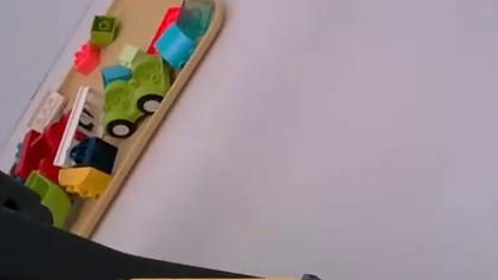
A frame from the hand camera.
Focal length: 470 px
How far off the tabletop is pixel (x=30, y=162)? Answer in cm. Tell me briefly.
It's 2.9 centimeters up.
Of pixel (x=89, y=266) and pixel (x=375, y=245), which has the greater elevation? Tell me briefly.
Pixel (x=89, y=266) is higher.
